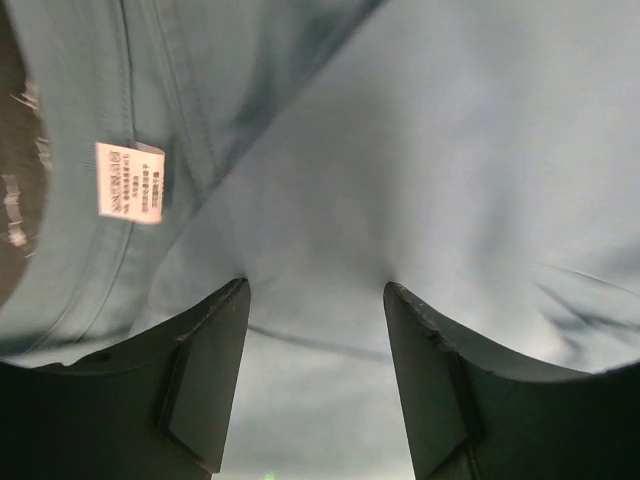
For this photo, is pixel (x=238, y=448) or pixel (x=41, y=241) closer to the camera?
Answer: Pixel (x=41, y=241) is closer.
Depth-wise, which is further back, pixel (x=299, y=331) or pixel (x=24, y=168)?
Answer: That would be pixel (x=299, y=331).
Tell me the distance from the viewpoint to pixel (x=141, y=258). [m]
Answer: Approximately 0.145 meters.
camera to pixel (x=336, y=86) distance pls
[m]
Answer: Estimated at 0.133 meters.
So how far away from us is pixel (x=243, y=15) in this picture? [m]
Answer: Around 0.120 meters.
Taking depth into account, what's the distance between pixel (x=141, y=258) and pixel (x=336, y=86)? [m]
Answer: Around 0.094 meters.
